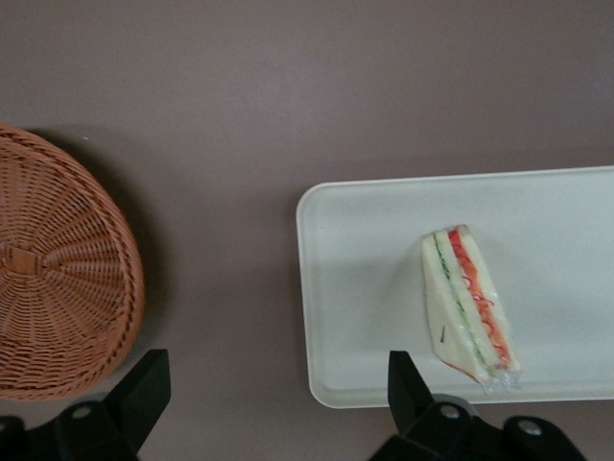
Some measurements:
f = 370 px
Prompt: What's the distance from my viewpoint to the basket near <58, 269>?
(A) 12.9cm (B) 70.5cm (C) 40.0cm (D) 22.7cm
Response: C

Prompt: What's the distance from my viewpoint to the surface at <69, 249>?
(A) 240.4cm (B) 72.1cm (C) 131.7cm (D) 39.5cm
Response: D

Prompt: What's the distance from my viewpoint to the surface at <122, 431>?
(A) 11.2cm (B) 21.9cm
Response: A

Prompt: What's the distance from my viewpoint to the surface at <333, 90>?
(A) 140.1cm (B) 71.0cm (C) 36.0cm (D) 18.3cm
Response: C

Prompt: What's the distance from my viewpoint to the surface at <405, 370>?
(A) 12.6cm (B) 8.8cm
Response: A

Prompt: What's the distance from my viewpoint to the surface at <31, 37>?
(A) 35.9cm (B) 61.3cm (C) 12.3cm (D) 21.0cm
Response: A

